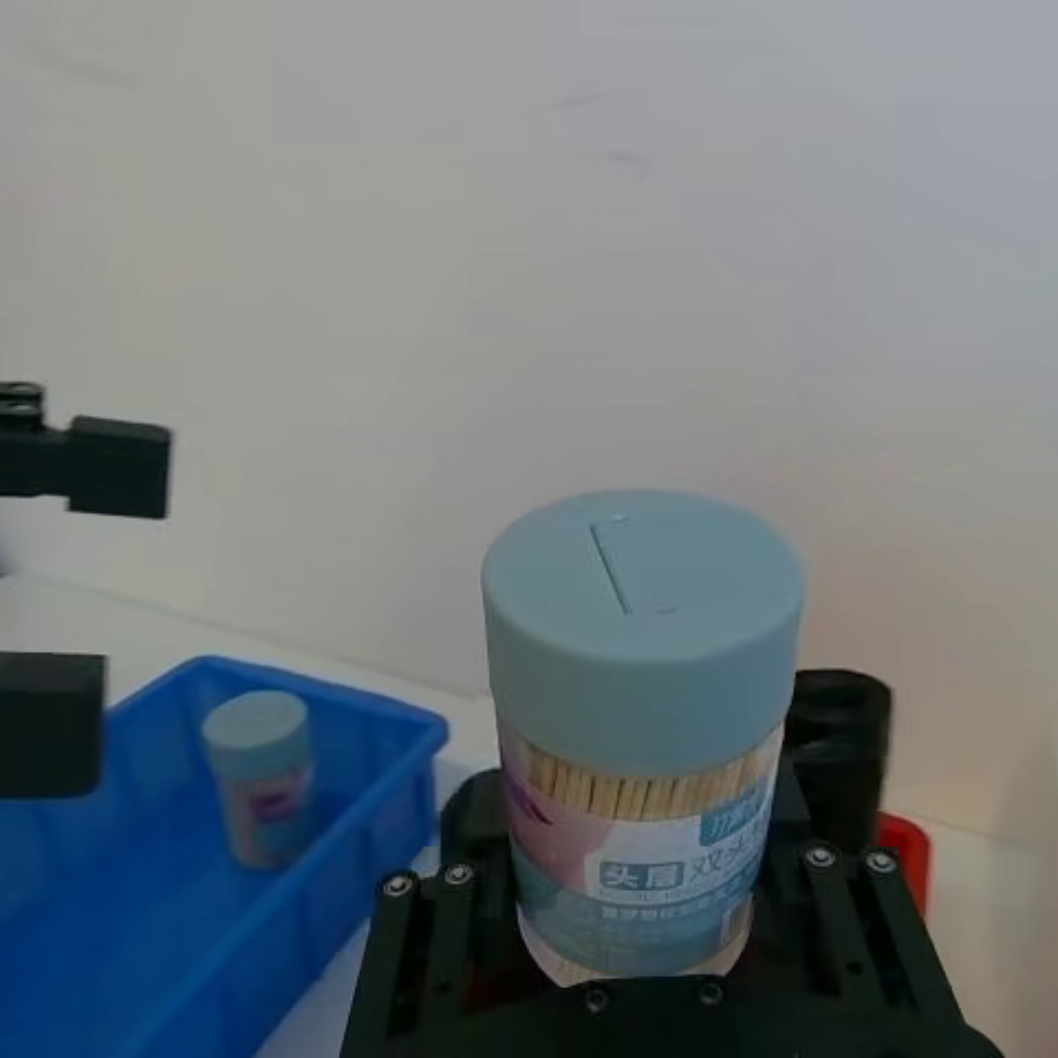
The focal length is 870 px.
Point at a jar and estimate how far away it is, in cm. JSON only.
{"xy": [644, 611], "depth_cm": 11.2}
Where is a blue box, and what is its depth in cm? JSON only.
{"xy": [95, 926], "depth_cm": 41.9}
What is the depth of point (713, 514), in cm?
13.4
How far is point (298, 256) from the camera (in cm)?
52.7
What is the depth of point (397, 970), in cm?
12.4
